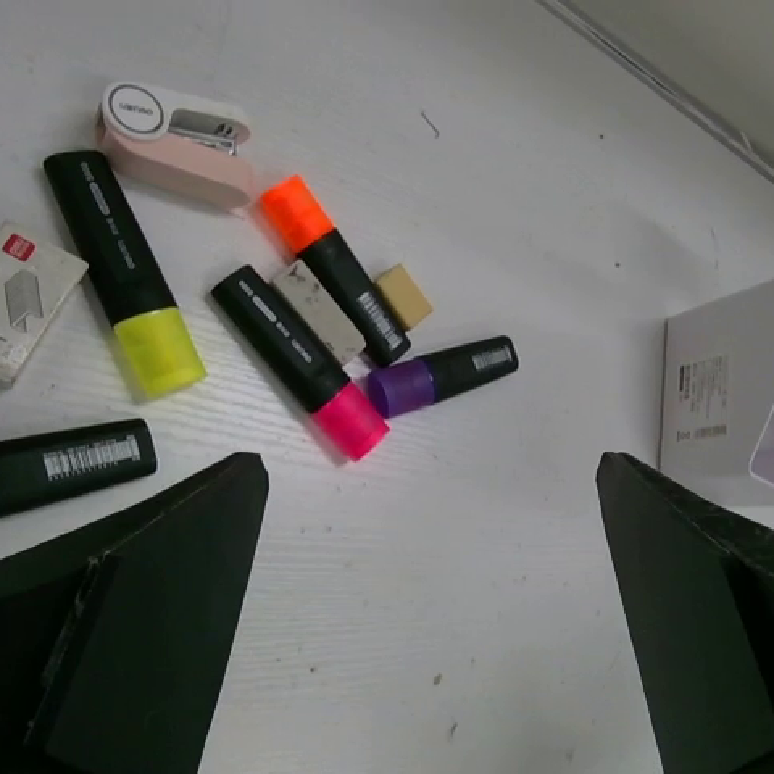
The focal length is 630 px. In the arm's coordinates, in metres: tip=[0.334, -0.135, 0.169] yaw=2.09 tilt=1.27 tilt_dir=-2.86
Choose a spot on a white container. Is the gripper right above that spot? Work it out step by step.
White container: at (710, 397)
Where the gripper would land: (217, 520)
Error right in the picture ≈ 0.327 m
Error up in the picture ≈ 0.102 m
Picture right, in the arm's axes = (cos(yaw), sin(yaw)) = (cos(2.09), sin(2.09)) = (-0.496, 0.868)
Picture up, in the arm's axes = (-sin(yaw), cos(yaw)) = (-0.868, -0.496)
Move = error right × picture right + error up × picture up = 0.327 × (-0.496, 0.868) + 0.102 × (-0.868, -0.496) = (-0.251, 0.233) m
Target = tip + move = (0.334, -0.135) + (-0.251, 0.233) = (0.083, 0.098) m
Distance to move = √((-0.251)² + 0.233²) = 0.342 m
Lined up (within 0.02 m)? 0.342 ≥ 0.02, so no
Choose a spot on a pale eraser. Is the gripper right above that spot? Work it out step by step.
Pale eraser: at (318, 310)
Where the gripper would land: (217, 520)
Error right in the picture ≈ 0.034 m
Error up in the picture ≈ 0.102 m
Picture right, in the arm's axes = (cos(yaw), sin(yaw)) = (cos(2.09), sin(2.09)) = (-0.496, 0.868)
Picture up, in the arm's axes = (-sin(yaw), cos(yaw)) = (-0.868, -0.496)
Move = error right × picture right + error up × picture up = 0.034 × (-0.496, 0.868) + 0.102 × (-0.868, -0.496) = (-0.105, -0.021) m
Target = tip + move = (0.334, -0.135) + (-0.105, -0.021) = (0.229, -0.156) m
Distance to move = √((-0.105)² + (-0.021)²) = 0.107 m
Lined up (within 0.02 m)? 0.107 ≥ 0.02, so no
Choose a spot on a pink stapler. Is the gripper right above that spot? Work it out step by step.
Pink stapler: at (176, 144)
Where the gripper would land: (217, 520)
Error right in the picture ≈ -0.043 m
Error up in the picture ≈ 0.154 m
Picture right, in the arm's axes = (cos(yaw), sin(yaw)) = (cos(2.09), sin(2.09)) = (-0.496, 0.868)
Picture up, in the arm's axes = (-sin(yaw), cos(yaw)) = (-0.868, -0.496)
Move = error right × picture right + error up × picture up = -0.043 × (-0.496, 0.868) + 0.154 × (-0.868, -0.496) = (-0.112, -0.114) m
Target = tip + move = (0.334, -0.135) + (-0.112, -0.114) = (0.222, -0.249) m
Distance to move = √((-0.112)² + (-0.114)²) = 0.160 m
Lined up (within 0.02 m)? 0.160 ≥ 0.02, so no
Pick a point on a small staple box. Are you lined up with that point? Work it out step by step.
Small staple box: at (2, 302)
Where the gripper would land: (217, 520)
Error right in the picture ≈ -0.091 m
Error up in the picture ≈ 0.070 m
Picture right, in the arm's axes = (cos(yaw), sin(yaw)) = (cos(2.09), sin(2.09)) = (-0.496, 0.868)
Picture up, in the arm's axes = (-sin(yaw), cos(yaw)) = (-0.868, -0.496)
Move = error right × picture right + error up × picture up = -0.091 × (-0.496, 0.868) + 0.070 × (-0.868, -0.496) = (-0.016, -0.114) m
Target = tip + move = (0.334, -0.135) + (-0.016, -0.114) = (0.318, -0.249) m
Distance to move = √((-0.016)² + (-0.114)²) = 0.115 m
Lined up (within 0.02 m)? 0.115 ≥ 0.02, so no
